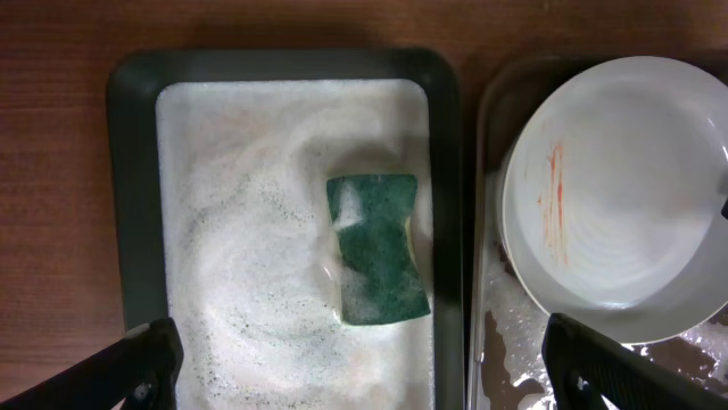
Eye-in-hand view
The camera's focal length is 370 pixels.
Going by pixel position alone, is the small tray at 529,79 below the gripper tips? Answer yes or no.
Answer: No
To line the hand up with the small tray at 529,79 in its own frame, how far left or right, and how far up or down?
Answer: Right: 11 cm and up: 4 cm
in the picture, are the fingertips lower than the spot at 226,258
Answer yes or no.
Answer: Yes
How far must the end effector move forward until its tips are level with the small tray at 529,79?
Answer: Roughly 19 cm
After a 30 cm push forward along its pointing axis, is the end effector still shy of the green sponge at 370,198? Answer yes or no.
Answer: No
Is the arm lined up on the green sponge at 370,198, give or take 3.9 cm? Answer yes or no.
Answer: Yes
